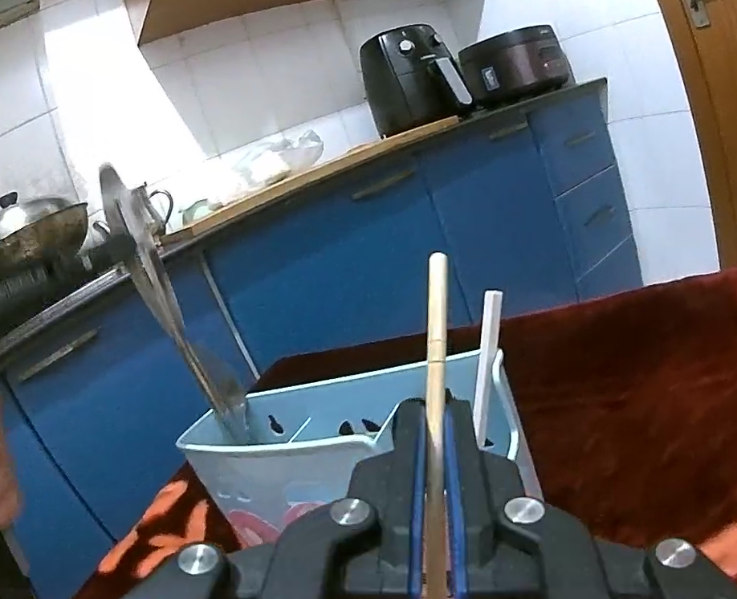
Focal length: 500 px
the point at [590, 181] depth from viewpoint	128.6 centimetres.
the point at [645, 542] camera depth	21.4 centimetres.
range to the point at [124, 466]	69.6 centimetres.
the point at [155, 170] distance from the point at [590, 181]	119.4 centimetres.
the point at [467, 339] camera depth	50.0 centimetres.
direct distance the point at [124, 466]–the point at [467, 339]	58.6 centimetres.
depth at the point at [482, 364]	22.7 centimetres.
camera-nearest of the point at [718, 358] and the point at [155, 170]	The point at [718, 358].
